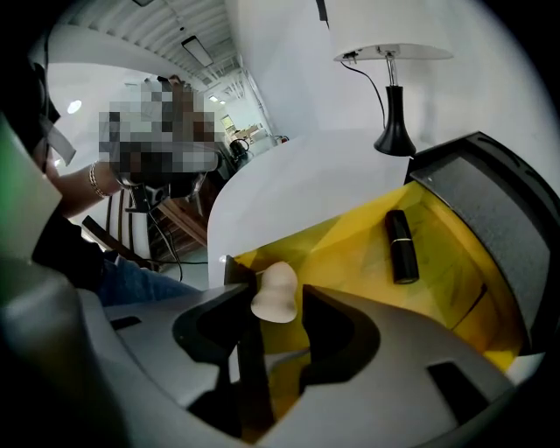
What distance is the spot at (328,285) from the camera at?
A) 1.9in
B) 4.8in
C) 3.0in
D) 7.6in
B

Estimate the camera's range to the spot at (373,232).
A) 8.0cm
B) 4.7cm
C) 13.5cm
C

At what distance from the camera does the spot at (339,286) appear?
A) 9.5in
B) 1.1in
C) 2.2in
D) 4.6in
D

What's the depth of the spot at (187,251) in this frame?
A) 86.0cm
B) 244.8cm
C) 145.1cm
C

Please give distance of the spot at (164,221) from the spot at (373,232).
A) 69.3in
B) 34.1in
A

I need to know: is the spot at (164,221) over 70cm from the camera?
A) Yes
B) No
A

